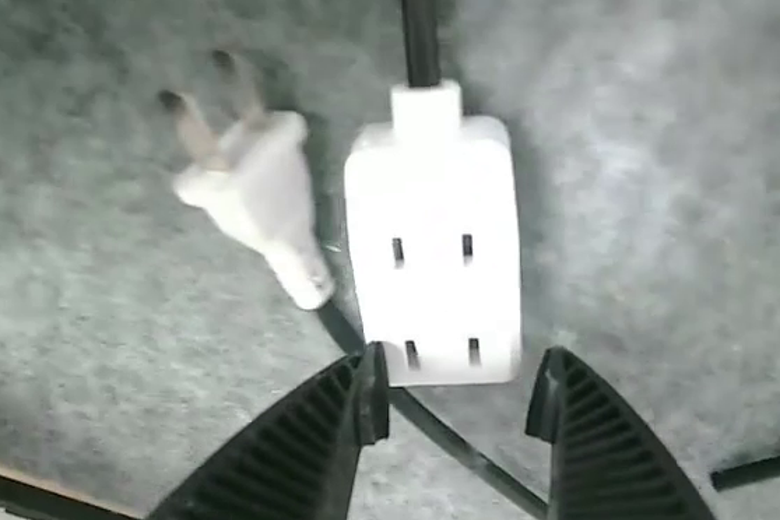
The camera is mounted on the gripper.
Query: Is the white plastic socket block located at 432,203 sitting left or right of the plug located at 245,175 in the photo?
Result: Right
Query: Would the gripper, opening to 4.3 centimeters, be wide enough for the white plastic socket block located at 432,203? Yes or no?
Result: Yes
